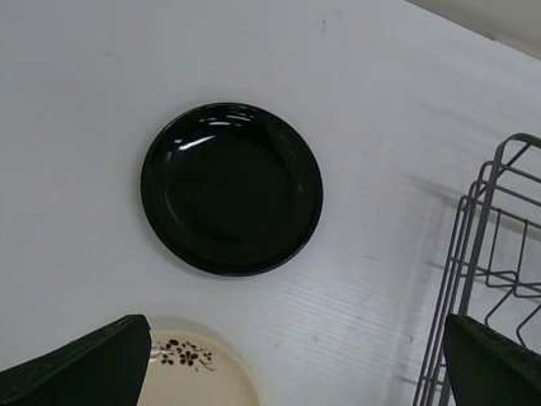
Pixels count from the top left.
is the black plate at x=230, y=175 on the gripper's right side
No
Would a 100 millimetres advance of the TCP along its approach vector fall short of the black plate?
Yes
